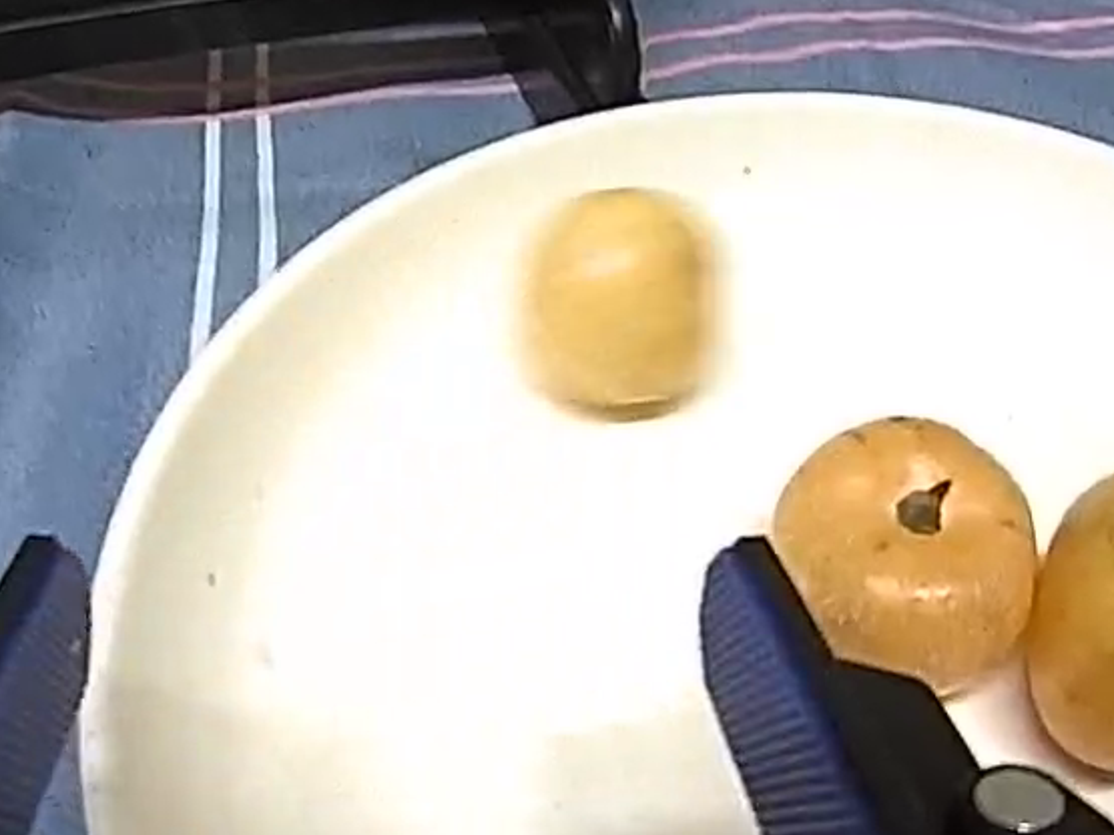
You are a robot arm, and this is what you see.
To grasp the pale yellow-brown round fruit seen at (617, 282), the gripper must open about 3.4 cm.
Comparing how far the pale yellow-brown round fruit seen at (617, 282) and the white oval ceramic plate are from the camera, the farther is the pale yellow-brown round fruit.
